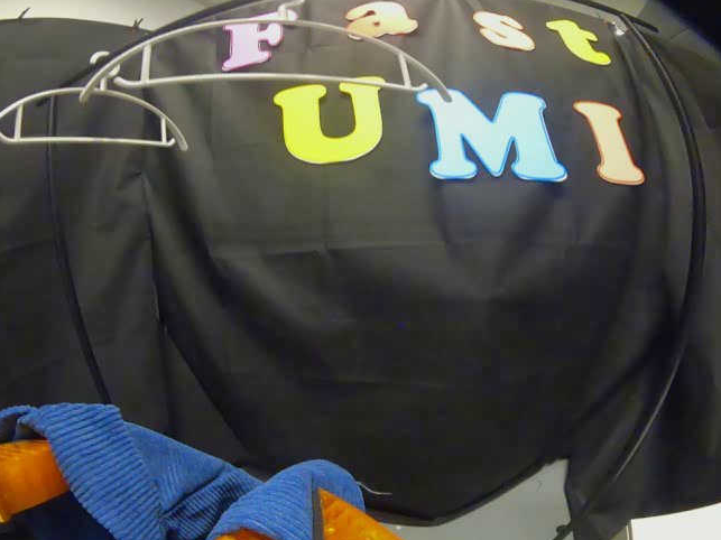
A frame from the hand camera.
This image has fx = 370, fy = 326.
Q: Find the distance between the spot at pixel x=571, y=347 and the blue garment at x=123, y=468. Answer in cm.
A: 105.7cm
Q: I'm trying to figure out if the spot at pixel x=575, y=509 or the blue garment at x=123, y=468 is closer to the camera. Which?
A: The blue garment at x=123, y=468
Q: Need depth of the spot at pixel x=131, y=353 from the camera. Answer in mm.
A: 936mm
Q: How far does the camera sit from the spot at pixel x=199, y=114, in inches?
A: 41.1in
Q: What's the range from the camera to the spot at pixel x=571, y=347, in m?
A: 0.880m
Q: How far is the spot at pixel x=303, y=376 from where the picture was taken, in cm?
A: 95.8cm
